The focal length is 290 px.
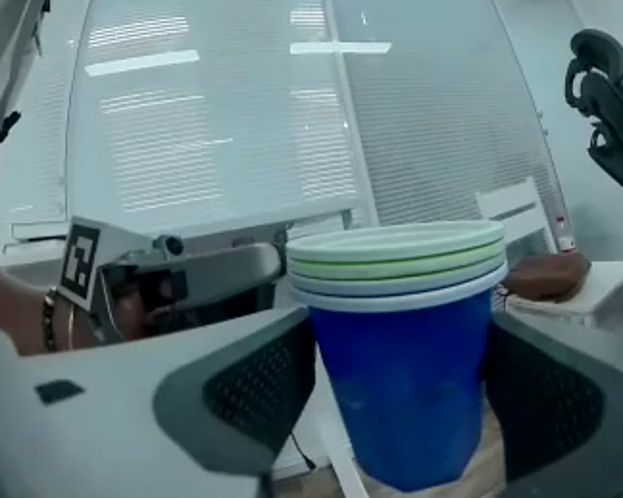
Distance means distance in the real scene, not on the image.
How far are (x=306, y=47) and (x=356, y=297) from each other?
4.121ft

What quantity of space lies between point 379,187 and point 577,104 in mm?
732

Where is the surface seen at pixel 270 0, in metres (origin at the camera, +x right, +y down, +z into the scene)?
(-0.256, -1.038, 0.998)

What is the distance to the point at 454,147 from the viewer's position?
1.08 metres

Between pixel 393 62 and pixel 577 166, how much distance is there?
1.26 meters

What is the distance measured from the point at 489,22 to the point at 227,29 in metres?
1.42

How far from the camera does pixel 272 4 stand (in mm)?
1001

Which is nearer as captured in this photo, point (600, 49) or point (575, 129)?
point (600, 49)

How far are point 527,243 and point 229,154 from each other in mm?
1308

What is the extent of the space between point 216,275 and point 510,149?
1.44 m

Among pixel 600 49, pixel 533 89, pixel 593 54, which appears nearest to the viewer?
pixel 600 49

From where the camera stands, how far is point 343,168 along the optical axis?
1.05 metres

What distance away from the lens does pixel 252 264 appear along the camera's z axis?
179 millimetres

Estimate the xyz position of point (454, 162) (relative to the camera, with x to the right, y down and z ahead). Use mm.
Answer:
(599, -354, 1081)

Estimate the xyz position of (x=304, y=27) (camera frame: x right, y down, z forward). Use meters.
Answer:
(-0.085, -0.912, 1.016)

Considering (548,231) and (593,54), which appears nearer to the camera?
(593,54)

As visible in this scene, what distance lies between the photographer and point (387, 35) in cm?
103.5

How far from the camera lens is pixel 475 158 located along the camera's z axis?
1.09m

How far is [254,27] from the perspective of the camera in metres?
1.00

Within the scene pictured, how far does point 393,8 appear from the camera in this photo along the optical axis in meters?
1.03

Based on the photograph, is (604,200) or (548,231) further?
(604,200)

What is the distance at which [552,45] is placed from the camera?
1.13 metres

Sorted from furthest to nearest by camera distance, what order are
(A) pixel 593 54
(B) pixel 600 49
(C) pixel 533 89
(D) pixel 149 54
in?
(C) pixel 533 89 > (D) pixel 149 54 > (A) pixel 593 54 > (B) pixel 600 49
